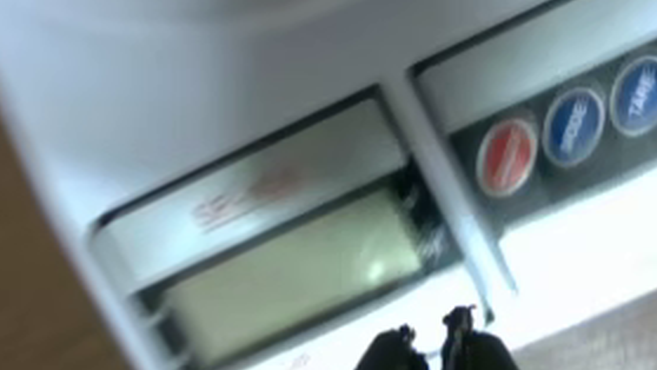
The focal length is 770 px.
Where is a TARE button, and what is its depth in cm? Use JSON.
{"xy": [573, 119], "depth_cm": 14.9}
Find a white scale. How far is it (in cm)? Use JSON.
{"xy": [443, 88], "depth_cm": 14.9}
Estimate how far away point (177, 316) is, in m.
0.157
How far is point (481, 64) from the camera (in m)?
0.148
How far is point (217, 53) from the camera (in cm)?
15.0
